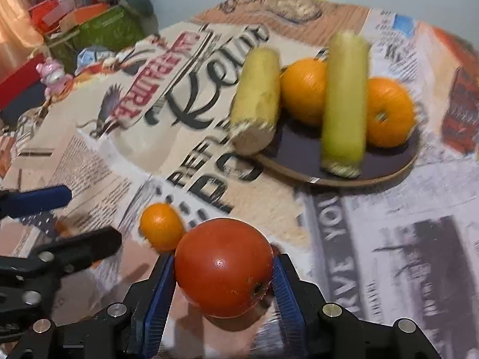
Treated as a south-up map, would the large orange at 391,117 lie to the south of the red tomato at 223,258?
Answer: Yes
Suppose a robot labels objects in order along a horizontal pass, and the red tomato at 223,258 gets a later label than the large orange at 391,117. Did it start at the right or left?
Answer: Right
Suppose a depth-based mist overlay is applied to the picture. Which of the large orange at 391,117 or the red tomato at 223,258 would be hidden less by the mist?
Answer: The red tomato
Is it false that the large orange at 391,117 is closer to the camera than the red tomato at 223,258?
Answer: Yes
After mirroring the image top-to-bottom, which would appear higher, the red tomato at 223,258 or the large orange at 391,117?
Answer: The red tomato
